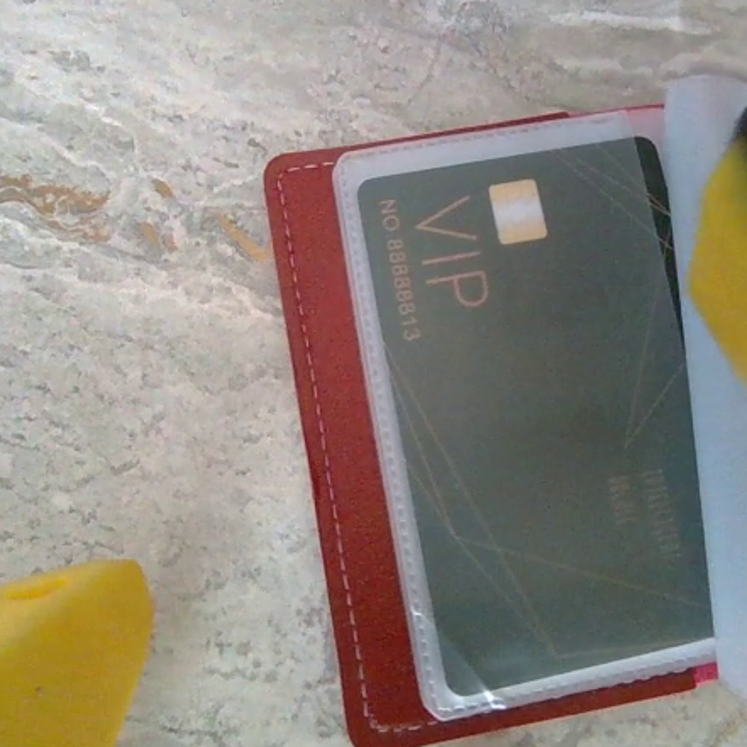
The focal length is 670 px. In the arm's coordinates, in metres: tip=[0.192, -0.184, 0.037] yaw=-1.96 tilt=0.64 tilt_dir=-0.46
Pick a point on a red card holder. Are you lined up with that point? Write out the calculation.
Red card holder: pixel (319, 451)
Going straight down, the gripper lands at: (474, 581)
Offset right in the picture ≈ -0.027 m
Offset up in the picture ≈ 0.021 m
Picture right, in the arm's axes = (cos(yaw), sin(yaw)) = (cos(-1.96), sin(-1.96)) = (-0.379, -0.925)
Picture up, in the arm's axes = (-sin(yaw), cos(yaw)) = (0.925, -0.379)
Move = offset right · picture right + offset up · picture up = -0.027 · (-0.379, -0.925) + 0.021 · (0.925, -0.379) = (0.030, 0.017) m
New position = tip + move = (0.192, -0.184) + (0.030, 0.017) = (0.222, -0.167) m
Length of the move = √(0.030² + 0.017²) = 0.034 m
Lined up (within 0.02 m)? 0.034 ≥ 0.02, so no
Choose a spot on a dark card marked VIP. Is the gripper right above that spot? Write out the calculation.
Dark card marked VIP: pixel (531, 434)
Going straight down, the gripper lands at: (474, 581)
Offset right in the picture ≈ 0.010 m
Offset up in the picture ≈ 0.023 m
Picture right, in the arm's axes = (cos(yaw), sin(yaw)) = (cos(-1.96), sin(-1.96)) = (-0.379, -0.925)
Picture up, in the arm's axes = (-sin(yaw), cos(yaw)) = (0.925, -0.379)
Move = offset right · picture right + offset up · picture up = 0.010 · (-0.379, -0.925) + 0.023 · (0.925, -0.379) = (0.017, -0.018) m
New position = tip + move = (0.192, -0.184) + (0.017, -0.018) = (0.209, -0.202) m
Length of the move = √(0.017² + (-0.018)²) = 0.025 m
Lined up (within 0.02 m)? 0.025 ≥ 0.02, so no
